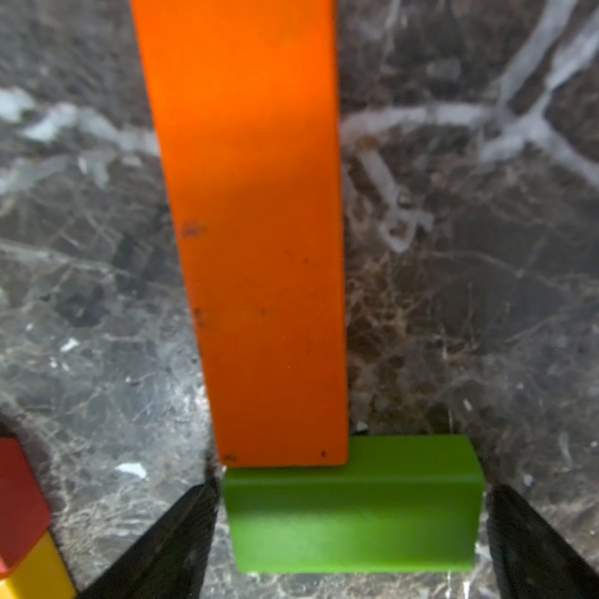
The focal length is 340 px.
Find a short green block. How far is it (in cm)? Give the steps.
Position in the image: (384, 512)
Edge pixels: (226, 506), (481, 503)
Apparent size = sqrt((481 - 226)**2 + (506 - 503)**2) = 255 px
Physical size ~ 6.0 cm
Distance from the camera = focal length * physical size / apparent size = 340 * 6.0 / 255 = 8.0 cm
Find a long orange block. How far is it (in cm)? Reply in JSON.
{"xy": [238, 59], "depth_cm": 5.0}
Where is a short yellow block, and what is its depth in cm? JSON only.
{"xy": [38, 579], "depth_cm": 9.7}
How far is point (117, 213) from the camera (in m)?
0.07
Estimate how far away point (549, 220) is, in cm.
7.1
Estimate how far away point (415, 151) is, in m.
0.07
